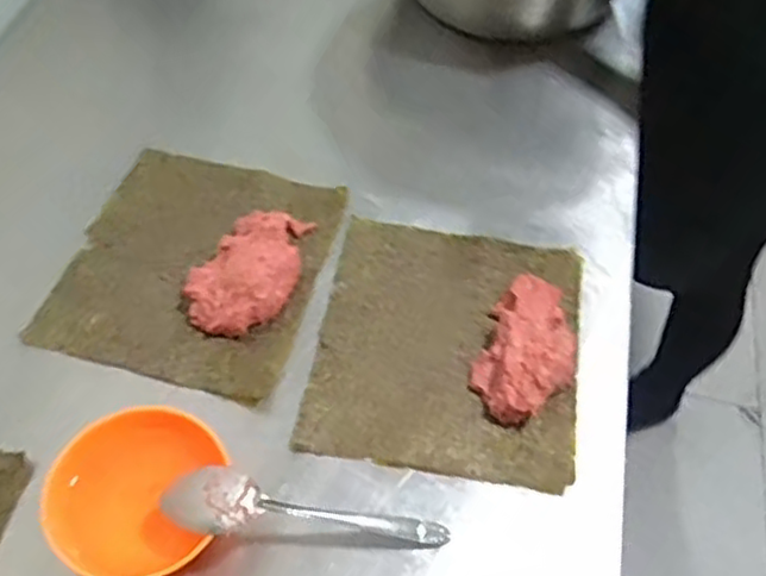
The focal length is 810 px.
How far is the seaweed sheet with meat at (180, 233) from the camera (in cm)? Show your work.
Edge pixels: (21, 340), (346, 191)
Physical size across the line of sight ≈ 27.1 cm
Size in the image = √((346 - 21)² + (340 - 191)²) = 358 px
Distance from the camera = focal length · physical size / size in the image = 810 · 27.1 / 358 = 61.3 cm
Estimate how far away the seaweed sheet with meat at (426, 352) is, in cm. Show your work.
Edge pixels: (317, 343), (575, 387)
Physical size across the line of sight ≈ 18.9 cm
Size in the image = √((575 - 317)² + (387 - 343)²) = 262 px
Distance from the camera = focal length · physical size / size in the image = 810 · 18.9 / 262 = 58.4 cm
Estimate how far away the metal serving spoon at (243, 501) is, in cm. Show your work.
Edge pixels: (161, 508), (443, 525)
Physical size across the line of sight ≈ 16.8 cm
Size in the image = √((443 - 161)² + (525 - 508)²) = 283 px
Distance from the camera = focal length · physical size / size in the image = 810 · 16.8 / 283 = 48.1 cm
